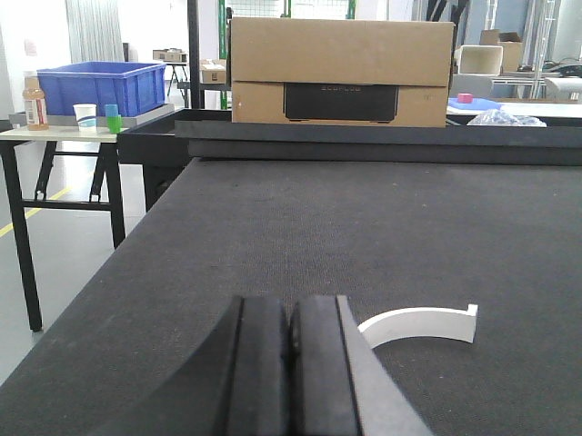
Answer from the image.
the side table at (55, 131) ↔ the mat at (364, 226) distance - 43in
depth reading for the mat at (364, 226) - 24in
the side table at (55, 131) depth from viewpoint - 53in
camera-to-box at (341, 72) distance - 36in
